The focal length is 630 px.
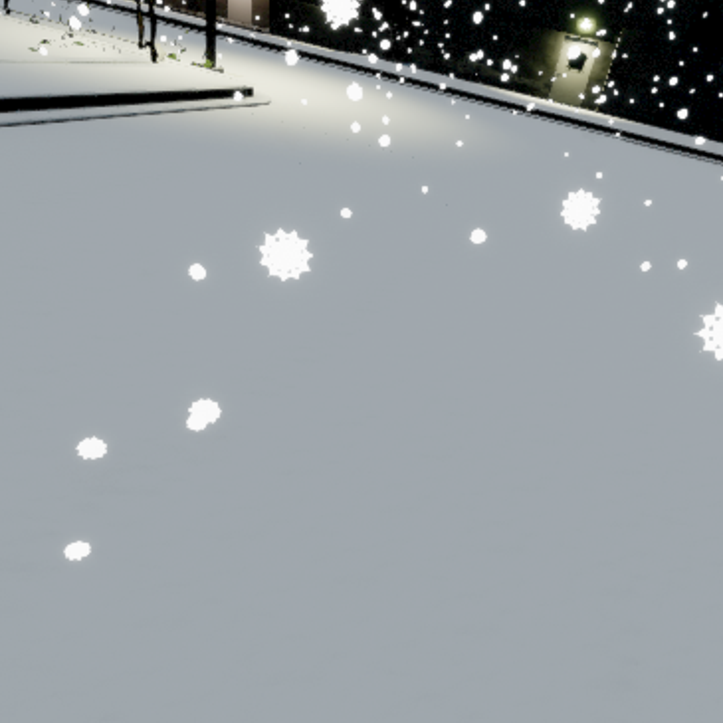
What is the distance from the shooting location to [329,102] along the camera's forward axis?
18283 mm

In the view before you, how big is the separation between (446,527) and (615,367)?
10.3 feet

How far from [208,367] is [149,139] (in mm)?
7272

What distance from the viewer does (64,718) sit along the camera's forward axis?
2.24 metres

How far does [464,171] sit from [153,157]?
6001 mm

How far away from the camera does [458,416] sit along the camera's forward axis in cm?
460

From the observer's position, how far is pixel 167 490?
3.45 metres

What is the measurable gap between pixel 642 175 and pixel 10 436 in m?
17.1

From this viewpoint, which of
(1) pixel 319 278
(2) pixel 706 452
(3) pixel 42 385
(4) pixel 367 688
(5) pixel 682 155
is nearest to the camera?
(4) pixel 367 688

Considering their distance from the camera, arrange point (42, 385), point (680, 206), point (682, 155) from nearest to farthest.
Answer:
point (42, 385) < point (680, 206) < point (682, 155)

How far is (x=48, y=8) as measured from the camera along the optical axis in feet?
85.9

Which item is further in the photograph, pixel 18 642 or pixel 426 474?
pixel 426 474

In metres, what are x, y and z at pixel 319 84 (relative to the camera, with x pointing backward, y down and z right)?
(-21.44, -8.33, -1.16)

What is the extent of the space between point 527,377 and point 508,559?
234cm

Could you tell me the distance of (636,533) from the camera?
11.9 feet

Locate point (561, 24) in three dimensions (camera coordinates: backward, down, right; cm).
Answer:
(-2955, -1425, 882)

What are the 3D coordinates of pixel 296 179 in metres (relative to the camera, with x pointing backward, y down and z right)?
(-10.15, -2.62, -0.92)

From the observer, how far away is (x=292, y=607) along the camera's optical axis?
2825 mm

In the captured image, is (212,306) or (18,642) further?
(212,306)

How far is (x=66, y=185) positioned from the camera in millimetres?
8034

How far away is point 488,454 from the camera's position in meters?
4.20

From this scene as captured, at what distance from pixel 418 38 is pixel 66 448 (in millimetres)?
32408

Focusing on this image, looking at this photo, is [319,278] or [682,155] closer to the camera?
[319,278]
